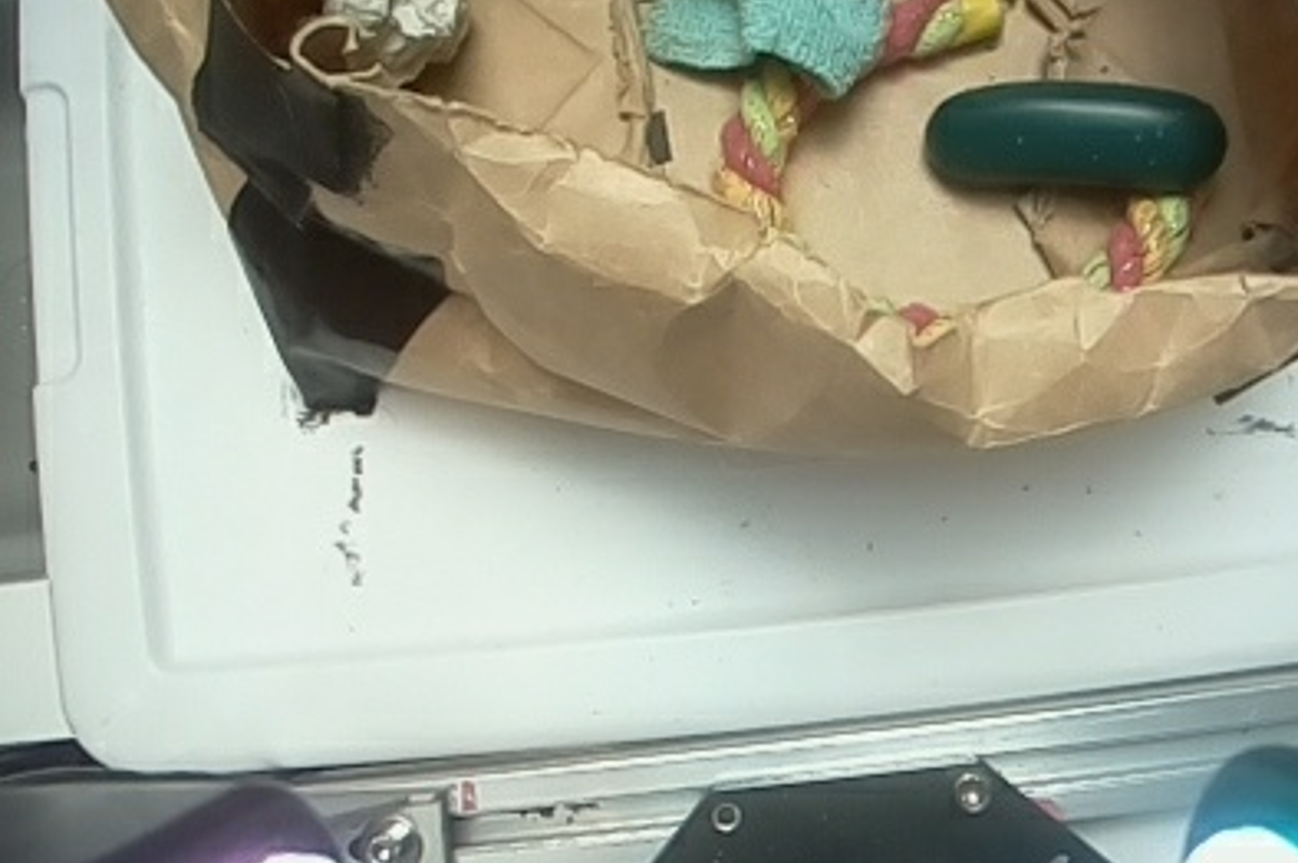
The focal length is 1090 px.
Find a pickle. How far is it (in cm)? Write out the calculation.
Location: (1075, 133)
Edge pixels: (924, 134), (1227, 140)
Span in the image = sqrt((1227 - 924)^2 + (140 - 134)^2) = 303 px
Physical span ≈ 7.7 cm
Depth = focal length * physical span / span in the image = 1090 * 7.7 / 303 = 27.7 cm
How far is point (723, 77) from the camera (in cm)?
30.1
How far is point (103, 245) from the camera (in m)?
0.310
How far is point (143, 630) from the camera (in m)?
0.301
